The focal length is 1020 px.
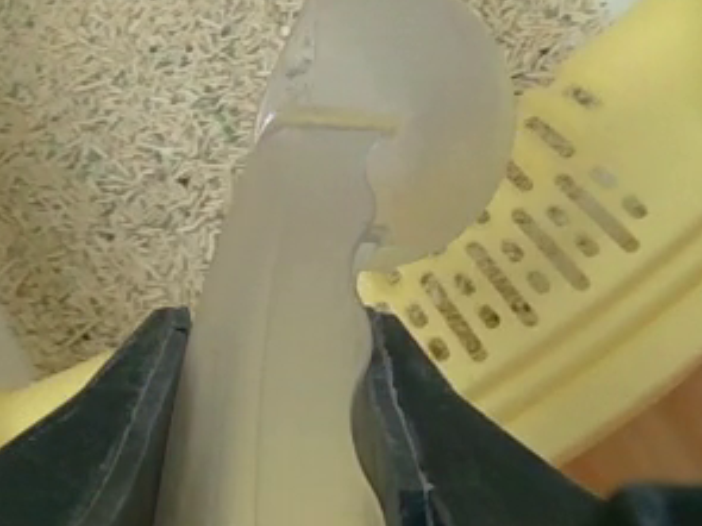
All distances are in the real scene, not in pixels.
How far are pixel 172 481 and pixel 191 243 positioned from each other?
23.5 centimetres

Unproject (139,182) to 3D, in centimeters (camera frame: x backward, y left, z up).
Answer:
(-35.5, 7.5, 2.9)

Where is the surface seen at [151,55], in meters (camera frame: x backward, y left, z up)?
(-0.373, 0.075, 0.077)

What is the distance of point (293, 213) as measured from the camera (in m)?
0.152

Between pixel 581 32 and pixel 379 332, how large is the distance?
0.760 feet

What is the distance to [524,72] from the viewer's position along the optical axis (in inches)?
13.22

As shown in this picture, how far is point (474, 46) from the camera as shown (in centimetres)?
18.8

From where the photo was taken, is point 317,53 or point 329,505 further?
point 317,53

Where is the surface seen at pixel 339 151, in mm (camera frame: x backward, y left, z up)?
(-167, 2, 18)

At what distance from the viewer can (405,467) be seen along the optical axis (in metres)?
0.091

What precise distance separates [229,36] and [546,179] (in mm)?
169

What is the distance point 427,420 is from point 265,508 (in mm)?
19

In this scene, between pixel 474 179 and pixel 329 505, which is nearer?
pixel 329 505

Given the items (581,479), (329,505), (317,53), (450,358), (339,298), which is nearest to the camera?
(329,505)

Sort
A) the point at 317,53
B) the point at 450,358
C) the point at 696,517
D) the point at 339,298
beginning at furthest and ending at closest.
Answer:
the point at 450,358
the point at 317,53
the point at 339,298
the point at 696,517

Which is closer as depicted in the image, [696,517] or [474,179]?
[696,517]

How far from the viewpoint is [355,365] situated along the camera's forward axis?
126 millimetres

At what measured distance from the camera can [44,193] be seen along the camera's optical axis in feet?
1.200

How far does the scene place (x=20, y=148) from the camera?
0.375m

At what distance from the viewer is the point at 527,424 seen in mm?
220

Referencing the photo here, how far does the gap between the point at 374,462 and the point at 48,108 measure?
0.312 meters

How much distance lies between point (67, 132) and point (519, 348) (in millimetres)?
218

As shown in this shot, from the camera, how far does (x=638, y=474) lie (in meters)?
0.296
